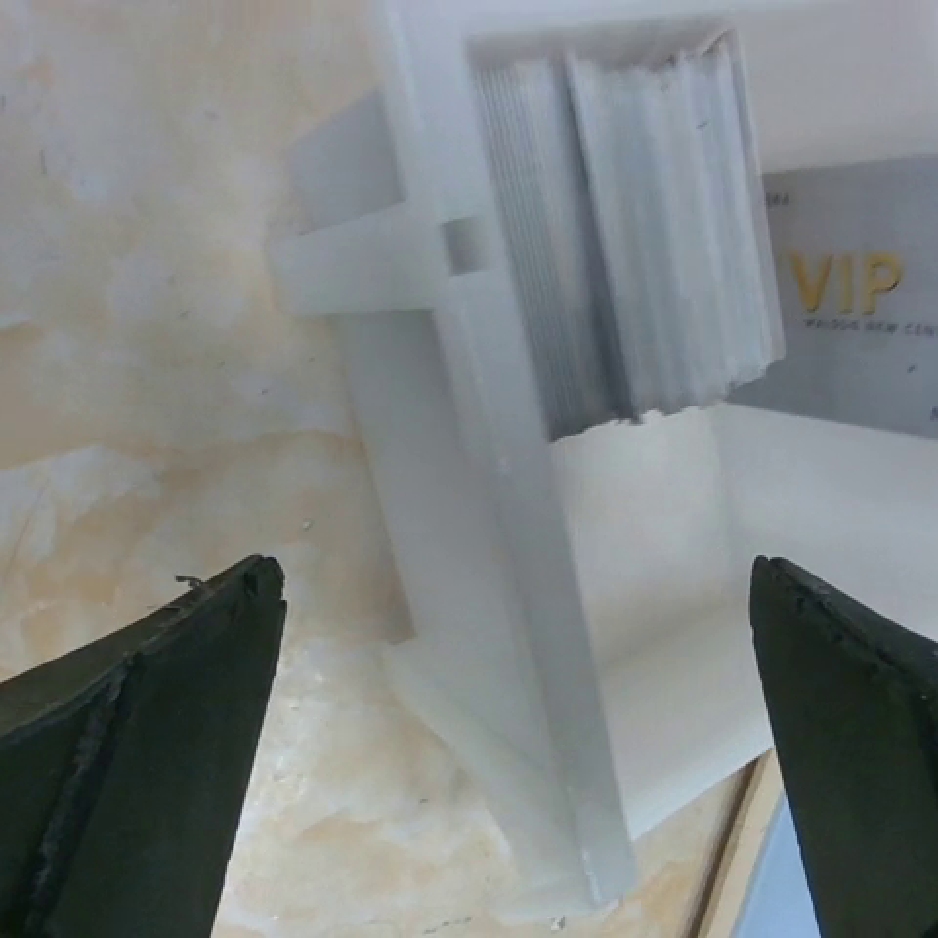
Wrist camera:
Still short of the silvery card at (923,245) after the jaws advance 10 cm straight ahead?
no

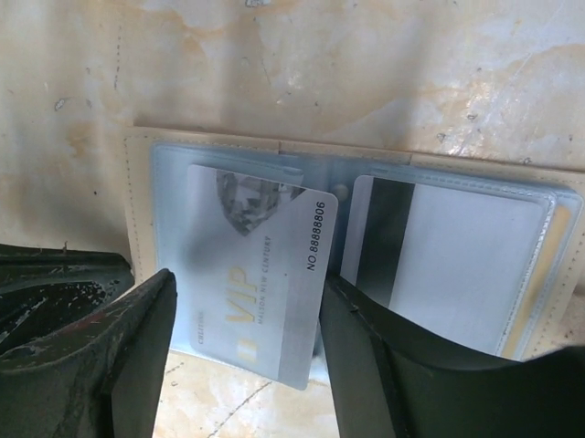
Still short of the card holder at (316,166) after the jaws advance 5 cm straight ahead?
no

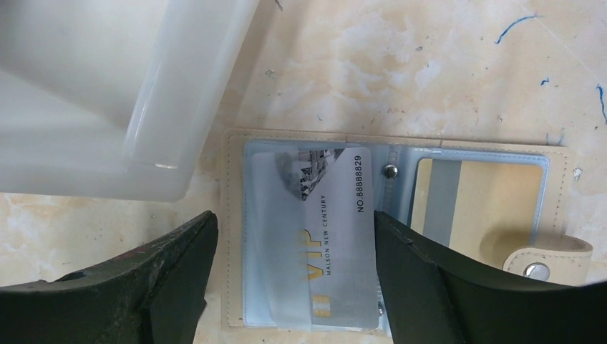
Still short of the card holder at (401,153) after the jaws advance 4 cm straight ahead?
no

